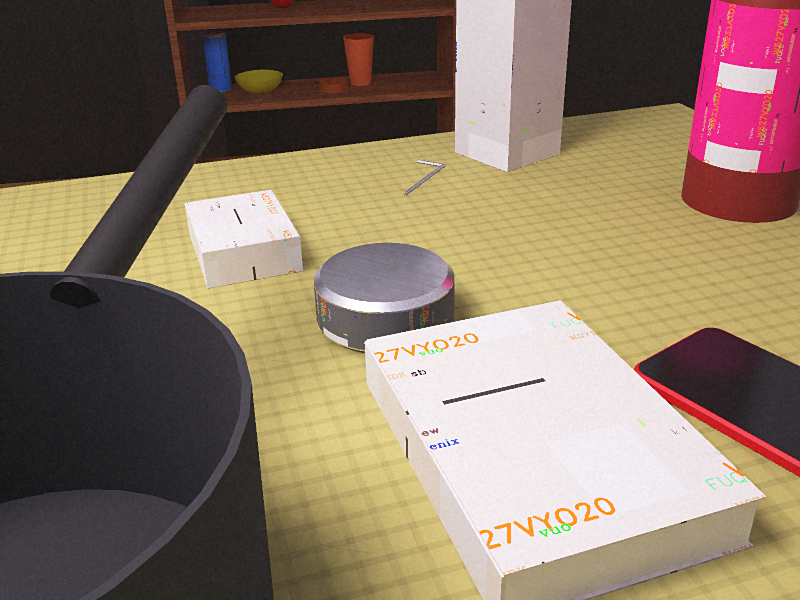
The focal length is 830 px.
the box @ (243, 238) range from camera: 562 mm
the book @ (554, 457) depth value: 362 mm
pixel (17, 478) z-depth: 377 mm
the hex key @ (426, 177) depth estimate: 719 mm
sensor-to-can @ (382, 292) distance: 479 mm
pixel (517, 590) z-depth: 316 mm
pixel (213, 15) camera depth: 1835 mm
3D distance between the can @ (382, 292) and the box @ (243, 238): 132 mm
